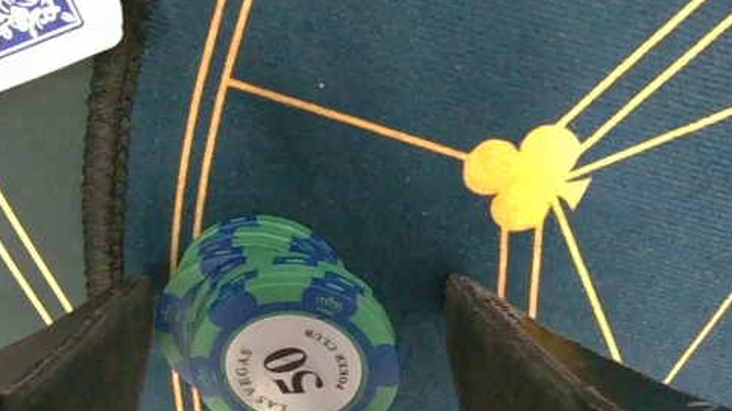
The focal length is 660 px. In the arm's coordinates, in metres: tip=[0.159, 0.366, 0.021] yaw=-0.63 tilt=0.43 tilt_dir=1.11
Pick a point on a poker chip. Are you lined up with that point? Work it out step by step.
Poker chip: at (272, 325)
Going straight down, the gripper lands at: (292, 325)
Error right in the image ~ -0.001 m
Error up in the image ~ 0.015 m
Image right, in the arm's axes = (cos(yaw), sin(yaw)) = (cos(-0.63), sin(-0.63)) = (0.808, -0.589)
Image up, in the arm's axes = (-sin(yaw), cos(yaw)) = (0.589, 0.808)
Move = error right * image right + error up * image up = -0.001 * (0.808, -0.589) + 0.015 * (0.589, 0.808) = (0.008, 0.013) m
Goal = tip + move = (0.159, 0.366) + (0.008, 0.013) = (0.167, 0.379) m
Distance to move = sqrt(0.008**2 + 0.013**2) = 0.015 m
Lined up (within 0.02 m)? 0.015 < 0.02, so yes
